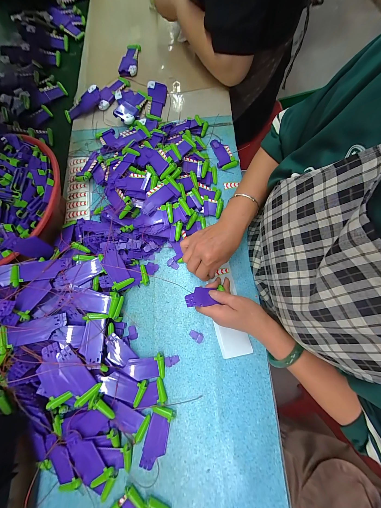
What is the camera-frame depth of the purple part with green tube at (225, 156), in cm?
46.1
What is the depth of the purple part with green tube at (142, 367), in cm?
34.1
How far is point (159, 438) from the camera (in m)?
0.310
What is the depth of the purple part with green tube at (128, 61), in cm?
56.2
